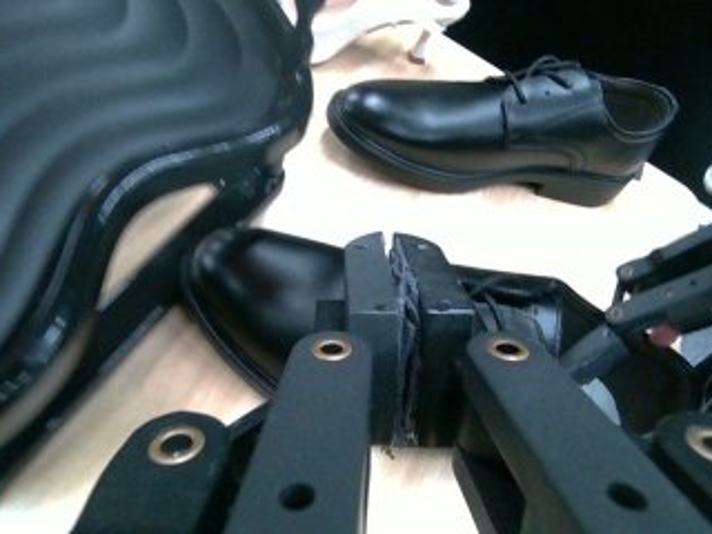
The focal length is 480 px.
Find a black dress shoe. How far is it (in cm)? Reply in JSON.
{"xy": [555, 127], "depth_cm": 36.8}
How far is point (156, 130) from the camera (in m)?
0.218
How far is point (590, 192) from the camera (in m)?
0.426
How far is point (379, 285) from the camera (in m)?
0.090
